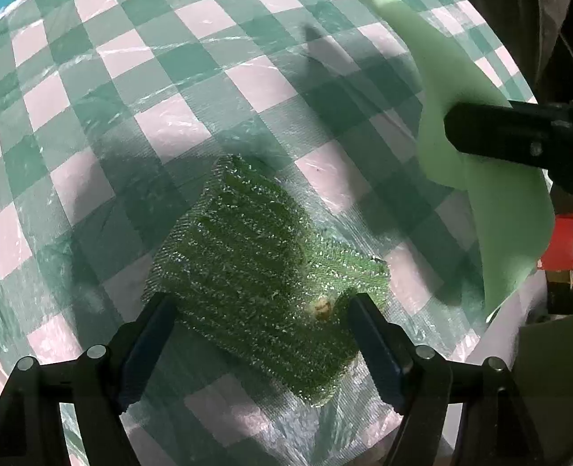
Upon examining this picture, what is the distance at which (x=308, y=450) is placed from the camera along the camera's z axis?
11.3 cm

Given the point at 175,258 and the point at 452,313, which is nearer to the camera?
the point at 175,258

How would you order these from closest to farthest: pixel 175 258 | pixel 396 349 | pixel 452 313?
pixel 396 349
pixel 175 258
pixel 452 313

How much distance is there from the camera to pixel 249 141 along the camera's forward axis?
0.451 feet

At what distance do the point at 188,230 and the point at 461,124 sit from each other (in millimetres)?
120

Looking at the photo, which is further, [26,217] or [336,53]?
[336,53]

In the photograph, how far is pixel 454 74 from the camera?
73 millimetres

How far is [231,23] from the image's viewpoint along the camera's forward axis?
0.457ft

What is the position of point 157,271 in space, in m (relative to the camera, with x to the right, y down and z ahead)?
(-0.058, 0.018, 0.114)

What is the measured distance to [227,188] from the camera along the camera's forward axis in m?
0.119

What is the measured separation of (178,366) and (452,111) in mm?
158

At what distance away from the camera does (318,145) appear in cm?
14.7

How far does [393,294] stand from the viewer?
13.6 cm

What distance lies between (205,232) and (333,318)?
2.68 inches

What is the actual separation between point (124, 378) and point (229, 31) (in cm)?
18.9

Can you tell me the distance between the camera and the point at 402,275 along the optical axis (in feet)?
0.459

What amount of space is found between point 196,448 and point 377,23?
1.044 ft

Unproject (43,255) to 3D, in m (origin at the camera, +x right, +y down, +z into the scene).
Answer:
(-0.123, 0.013, 0.099)

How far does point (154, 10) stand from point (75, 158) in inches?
4.55

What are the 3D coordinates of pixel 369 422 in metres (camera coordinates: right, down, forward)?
(0.048, 0.104, 0.120)

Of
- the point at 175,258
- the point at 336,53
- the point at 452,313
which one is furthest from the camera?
the point at 336,53

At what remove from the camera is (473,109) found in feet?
0.235

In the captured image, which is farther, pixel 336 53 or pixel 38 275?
pixel 336 53
